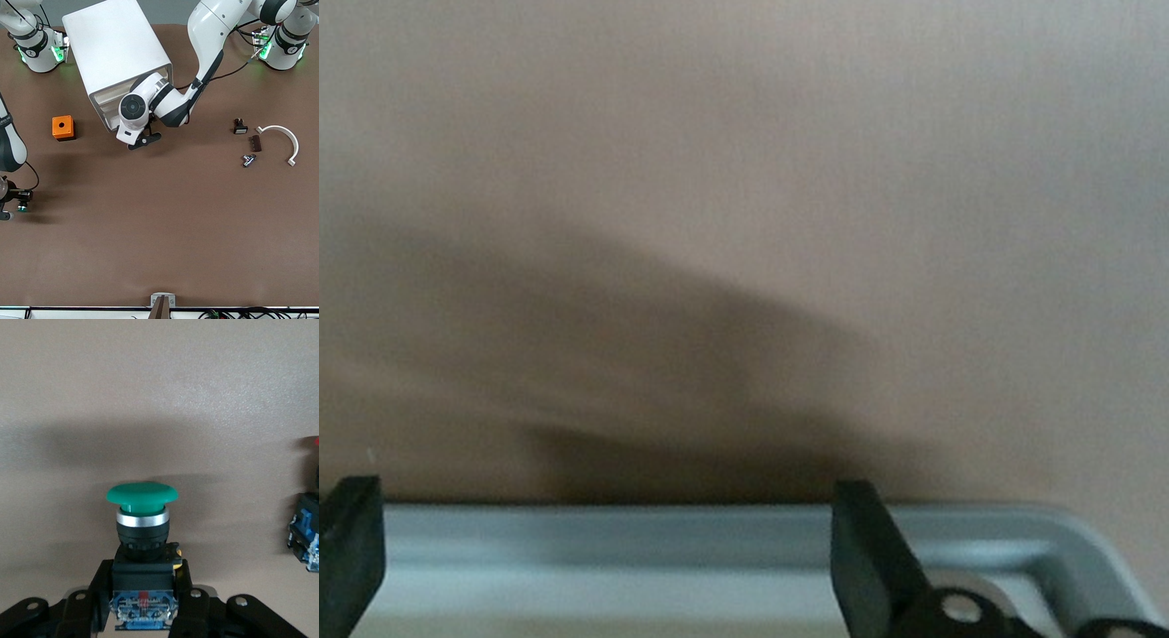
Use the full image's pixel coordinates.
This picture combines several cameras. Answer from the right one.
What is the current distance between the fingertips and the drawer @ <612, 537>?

22 mm

